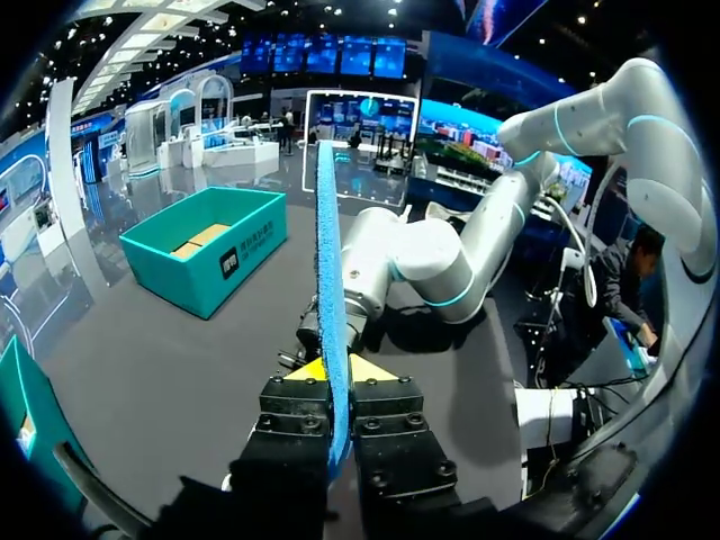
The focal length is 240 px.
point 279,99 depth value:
198 inches
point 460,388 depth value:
13 inches
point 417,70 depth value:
160 inches
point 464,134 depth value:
65 inches
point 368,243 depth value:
14 inches
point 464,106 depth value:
62 inches
